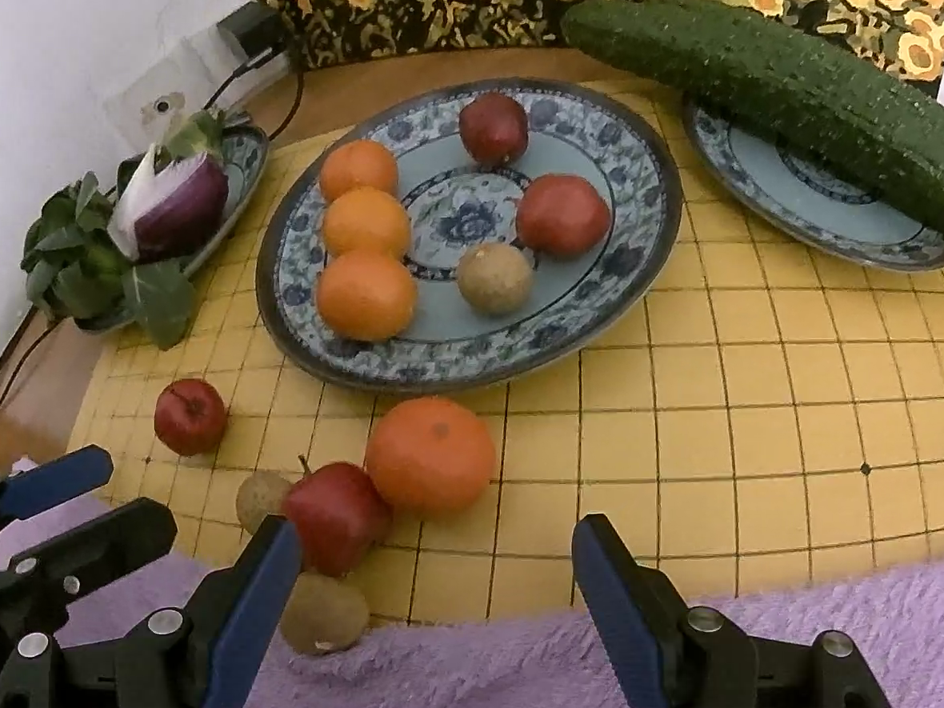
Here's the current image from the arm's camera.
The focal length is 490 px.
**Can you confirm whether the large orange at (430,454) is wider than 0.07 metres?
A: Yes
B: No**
B: No

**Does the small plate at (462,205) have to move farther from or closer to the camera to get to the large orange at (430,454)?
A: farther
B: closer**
B: closer

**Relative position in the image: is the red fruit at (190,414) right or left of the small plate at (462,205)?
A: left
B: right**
A: left

